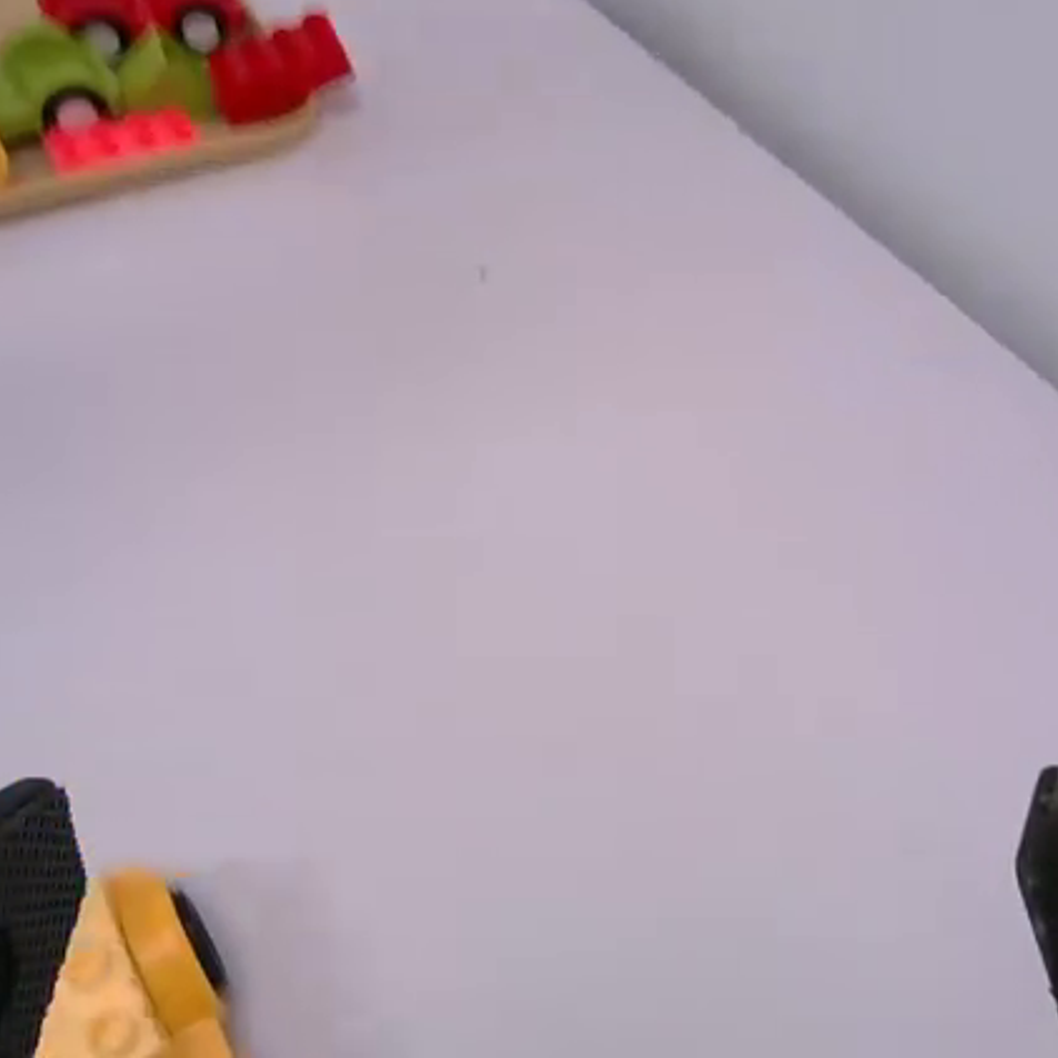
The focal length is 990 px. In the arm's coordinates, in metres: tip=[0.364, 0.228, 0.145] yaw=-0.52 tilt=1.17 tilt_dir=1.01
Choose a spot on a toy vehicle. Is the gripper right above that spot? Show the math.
Toy vehicle: pixel (48, 81)
Spot straight below the gripper: below the image
Offset right in the image ≈ -0.205 m
Offset up in the image ≈ 0.371 m
Image right, in the arm's axes = (cos(yaw), sin(yaw)) = (cos(-0.52), sin(-0.52)) = (0.868, -0.497)
Image up, in the arm's axes = (-sin(yaw), cos(yaw)) = (0.497, 0.868)
Move = offset right * image right + offset up * image up = -0.205 * (0.868, -0.497) + 0.371 * (0.497, 0.868) = (0.006, 0.424) m
New position = tip + move = (0.364, 0.228) + (0.006, 0.424) = (0.370, 0.652) m
Distance to move = sqrt(0.006^2 + 0.424^2) = 0.424 m
Lined up (within 0.02 m)? 0.424 >= 0.02, so no
